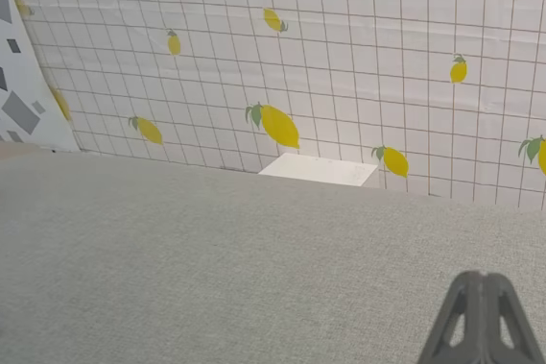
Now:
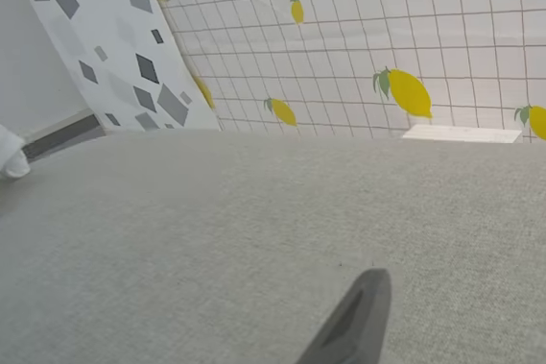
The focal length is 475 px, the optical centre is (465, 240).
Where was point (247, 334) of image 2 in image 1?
[221, 288]
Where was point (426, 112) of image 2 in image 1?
[294, 144]
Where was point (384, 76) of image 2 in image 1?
[256, 109]
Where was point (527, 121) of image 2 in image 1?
[381, 158]
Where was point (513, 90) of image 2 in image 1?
[371, 133]
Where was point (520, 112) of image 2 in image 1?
[376, 151]
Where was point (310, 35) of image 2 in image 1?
[185, 66]
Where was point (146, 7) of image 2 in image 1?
[4, 17]
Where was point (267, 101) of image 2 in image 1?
[132, 119]
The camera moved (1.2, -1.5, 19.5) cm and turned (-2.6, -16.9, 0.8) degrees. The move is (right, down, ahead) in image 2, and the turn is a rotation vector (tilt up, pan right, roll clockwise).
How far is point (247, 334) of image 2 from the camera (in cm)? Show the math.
Match in image 1: (221, 288)
Lens distortion: small
With the camera's turn undone = (221, 288) rotated by (2.6, 16.9, -0.8) degrees = (380, 265)
Parallax in x = 380 - 247 = 133 px
Pixels from centre = 380 - 465 = -85 px
Depth = (focal length * move right - pixels from centre * move ahead) / parallax = (475 * 1.2 - (-85) * 19.5) / 133 = (570 - (-1657.5)) / 133 = 2227.5 / 133 = 16.7 cm
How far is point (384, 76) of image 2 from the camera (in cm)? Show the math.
Match in image 1: (256, 109)
Lens distortion: small
With the camera's turn undone = (256, 109) rotated by (2.6, 16.9, -0.8) degrees = (405, 99)
Parallax in y = 99 - 76 = 23 px
Pixels from centre = 99 - 240 = -141 px
Depth = (focal length * move down - pixels from centre * move ahead) / parallax = (475 * (-1.5) - (-141) * 19.5) / 23 = (-712.5 - (-2749.5)) / 23 = 2037 / 23 = 88.6 cm
